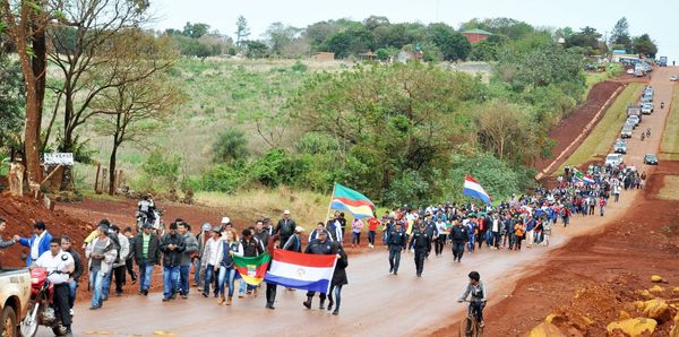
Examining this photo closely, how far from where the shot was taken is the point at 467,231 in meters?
34.3

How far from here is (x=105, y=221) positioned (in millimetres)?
18859

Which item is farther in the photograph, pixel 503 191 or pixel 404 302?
pixel 503 191

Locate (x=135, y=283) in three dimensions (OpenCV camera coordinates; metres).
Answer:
(-4.74, 2.67, 21.92)

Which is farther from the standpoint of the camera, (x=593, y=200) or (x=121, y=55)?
(x=593, y=200)

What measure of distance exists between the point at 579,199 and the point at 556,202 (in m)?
6.12

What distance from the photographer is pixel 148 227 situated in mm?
20094

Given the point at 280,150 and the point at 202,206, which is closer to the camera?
the point at 202,206

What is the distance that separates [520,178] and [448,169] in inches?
600

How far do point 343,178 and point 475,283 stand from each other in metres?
31.8

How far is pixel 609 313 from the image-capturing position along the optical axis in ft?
75.9

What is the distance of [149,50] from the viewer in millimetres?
42781

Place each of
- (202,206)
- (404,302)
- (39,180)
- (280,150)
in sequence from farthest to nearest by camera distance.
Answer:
(280,150) > (202,206) > (39,180) > (404,302)

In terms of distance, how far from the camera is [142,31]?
137 feet

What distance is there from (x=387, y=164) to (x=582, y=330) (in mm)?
31278

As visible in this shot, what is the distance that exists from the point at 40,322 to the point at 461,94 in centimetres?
4111

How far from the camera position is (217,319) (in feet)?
58.0

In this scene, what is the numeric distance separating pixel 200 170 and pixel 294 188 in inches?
521

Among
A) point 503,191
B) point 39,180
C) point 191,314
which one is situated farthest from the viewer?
point 503,191

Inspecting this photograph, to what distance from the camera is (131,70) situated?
42.2 metres

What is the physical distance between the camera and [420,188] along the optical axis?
49.7m

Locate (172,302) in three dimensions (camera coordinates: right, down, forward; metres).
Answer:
(-3.44, 2.76, 19.44)

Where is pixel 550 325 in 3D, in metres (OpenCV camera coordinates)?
(3.95, 2.93, 17.67)
